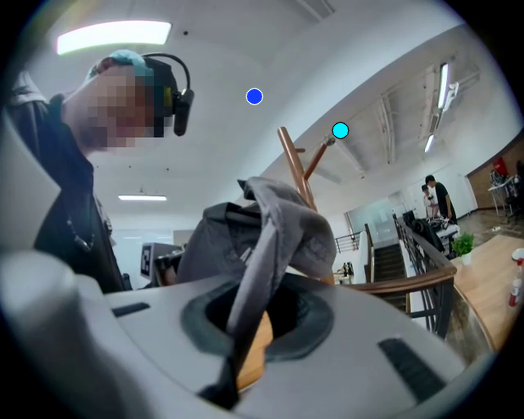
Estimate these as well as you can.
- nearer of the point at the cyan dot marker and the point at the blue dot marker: The point at the blue dot marker.
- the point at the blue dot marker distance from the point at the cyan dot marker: 2.1 m.
